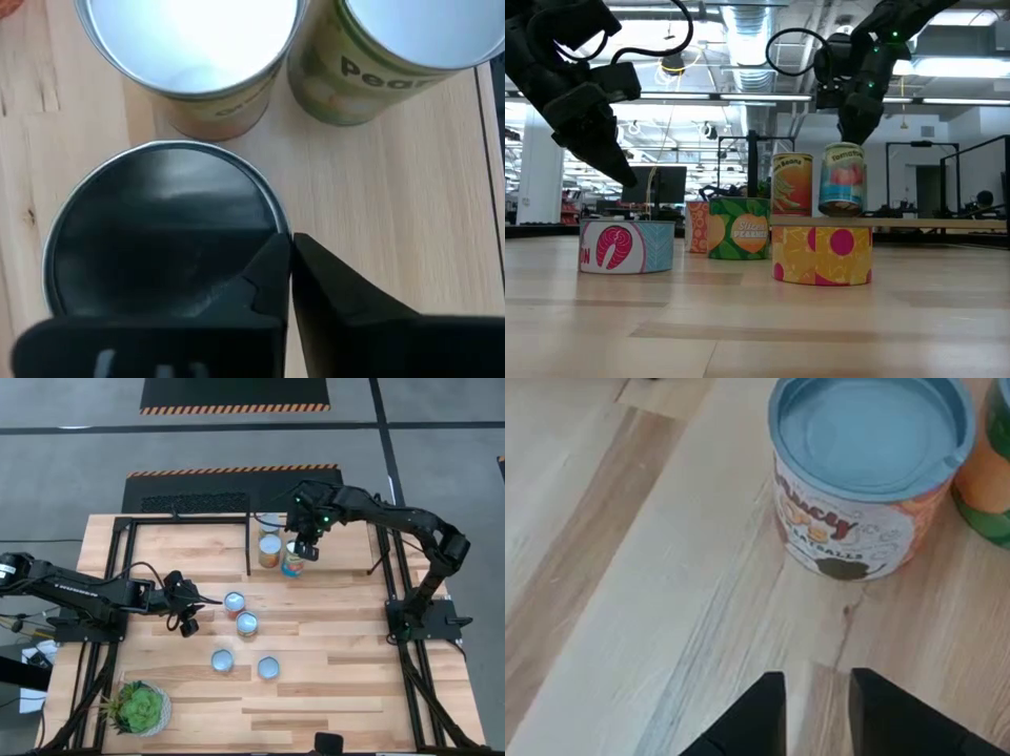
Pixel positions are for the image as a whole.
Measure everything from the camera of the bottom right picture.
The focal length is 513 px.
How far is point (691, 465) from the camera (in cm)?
22.4
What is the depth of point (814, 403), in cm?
16.9
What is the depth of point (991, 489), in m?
0.18
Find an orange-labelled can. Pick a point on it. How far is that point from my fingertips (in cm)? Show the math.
Where the fingertips would meet: at (815, 693), depth ≈ 11.0 cm
Orange-labelled can: at (866, 457), depth ≈ 16.3 cm
Ahead = object depth - fingertip depth = 16.3 - 11.0 = 5.3 cm
Right of the fingertips ≈ 2.1 cm
Down from the fingertips ≈ -6.6 cm
Total distance = sqrt(ahead^2 + right^2 + down^2) = sqrt(5.3^2 + 2.1^2 + (-6.6)^2) = 8.7 cm
